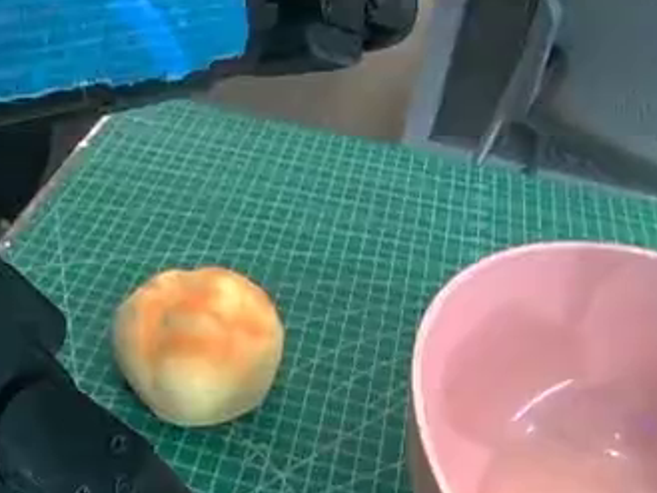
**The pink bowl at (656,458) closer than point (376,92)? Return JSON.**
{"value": true}

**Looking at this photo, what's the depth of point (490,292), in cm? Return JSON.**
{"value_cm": 33.8}

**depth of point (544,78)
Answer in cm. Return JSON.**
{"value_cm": 116.5}

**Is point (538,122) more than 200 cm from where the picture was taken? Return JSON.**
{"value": false}

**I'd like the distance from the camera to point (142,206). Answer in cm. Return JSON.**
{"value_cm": 46.7}

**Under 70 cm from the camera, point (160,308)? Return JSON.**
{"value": true}

